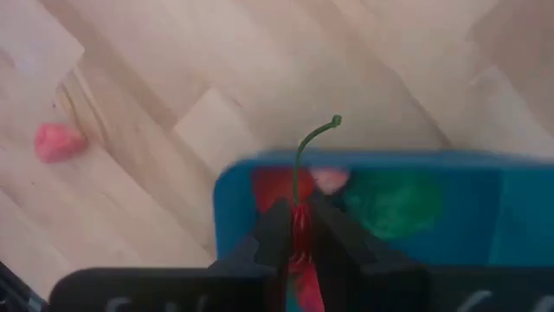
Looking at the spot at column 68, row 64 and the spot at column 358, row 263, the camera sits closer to the spot at column 358, row 263.
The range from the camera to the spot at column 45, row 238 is 231 mm.
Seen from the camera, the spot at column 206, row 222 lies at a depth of 213 mm.
